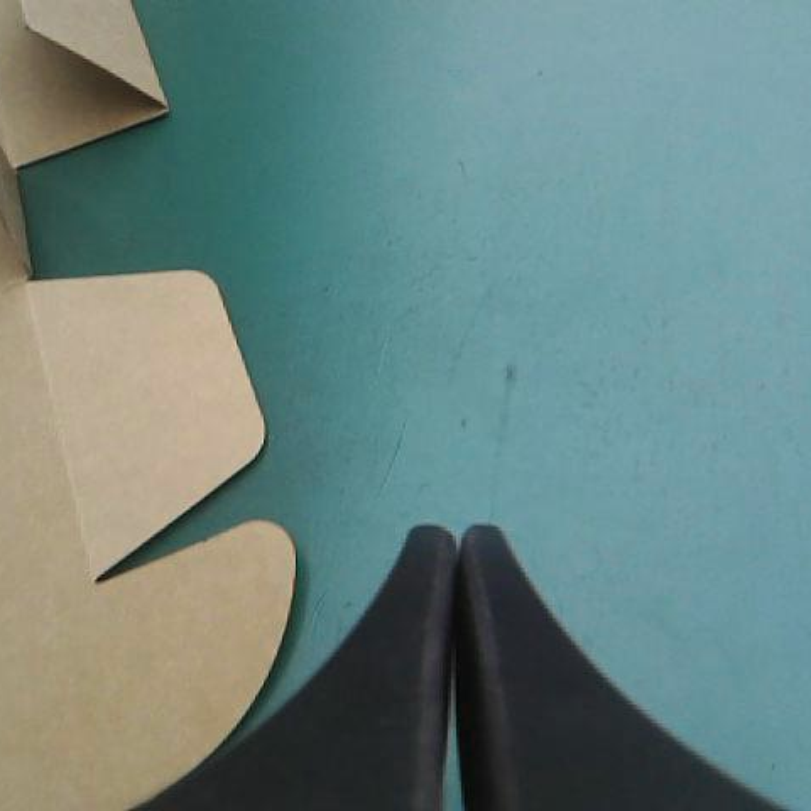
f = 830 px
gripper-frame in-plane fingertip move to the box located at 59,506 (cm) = left by 19.9 / down by 14.5
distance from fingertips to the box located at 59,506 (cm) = 36.7
